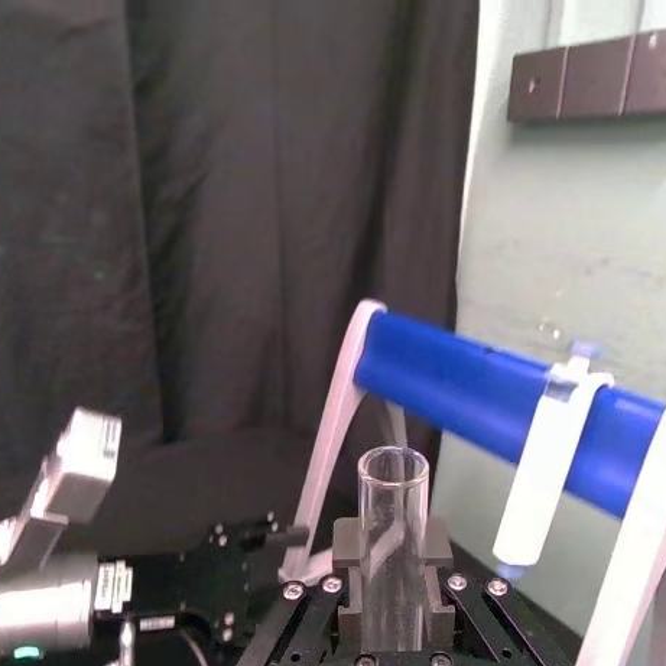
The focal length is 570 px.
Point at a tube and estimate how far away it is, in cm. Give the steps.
Position in the image: (398, 519)
Endpoints: (361, 549), (422, 549)
Apparent span = 422 − 361 = 61 px
True span ≈ 1.4 cm
Depth = focal length × true span ÷ apparent span = 570 × 1.4 ÷ 61 = 13.1 cm
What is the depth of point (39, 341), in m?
0.683
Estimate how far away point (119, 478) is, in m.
0.716
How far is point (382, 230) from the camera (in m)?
0.870
